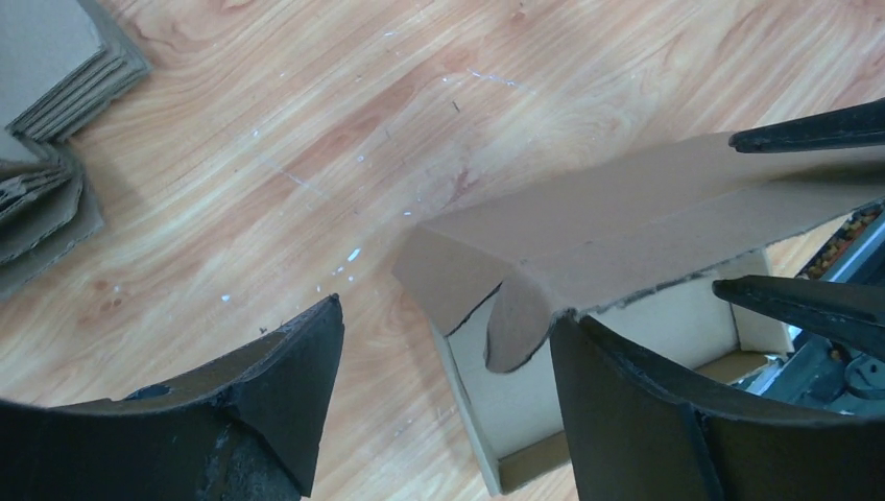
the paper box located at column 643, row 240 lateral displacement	Right by 6 cm
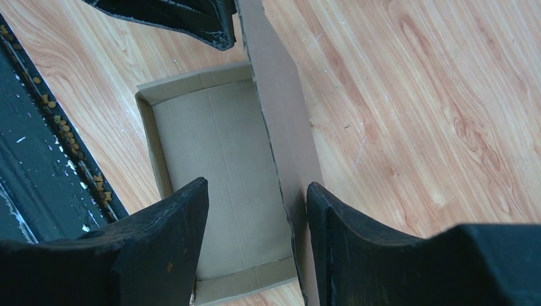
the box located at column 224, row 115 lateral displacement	Left by 4 cm
